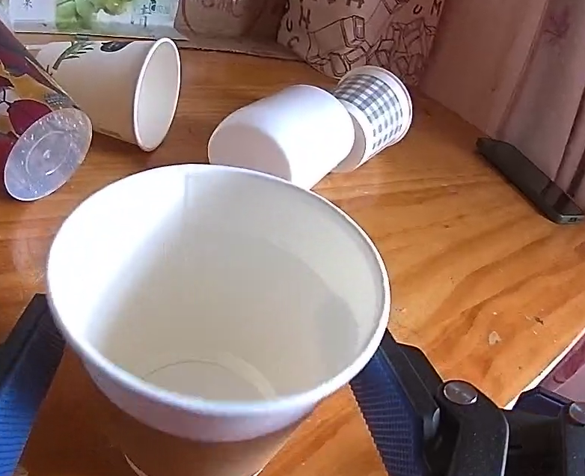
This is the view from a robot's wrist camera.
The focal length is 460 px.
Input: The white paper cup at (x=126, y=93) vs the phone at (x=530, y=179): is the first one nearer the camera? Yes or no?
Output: Yes
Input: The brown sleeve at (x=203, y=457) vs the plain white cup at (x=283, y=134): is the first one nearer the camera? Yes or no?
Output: Yes
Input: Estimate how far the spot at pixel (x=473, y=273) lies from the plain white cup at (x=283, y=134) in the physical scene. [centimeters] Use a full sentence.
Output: The plain white cup at (x=283, y=134) and the spot at pixel (x=473, y=273) are 15.6 centimeters apart.
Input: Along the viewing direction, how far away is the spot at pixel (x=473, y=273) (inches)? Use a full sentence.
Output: The camera is separated from the spot at pixel (x=473, y=273) by 11.4 inches.
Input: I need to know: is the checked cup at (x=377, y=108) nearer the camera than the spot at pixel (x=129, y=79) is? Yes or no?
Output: No
